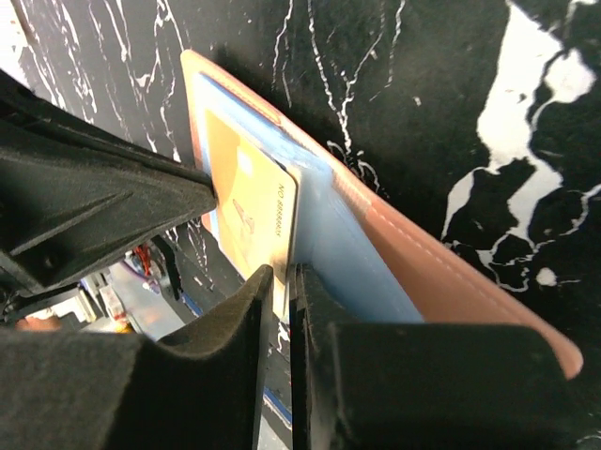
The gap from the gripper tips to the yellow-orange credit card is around 0.033m.
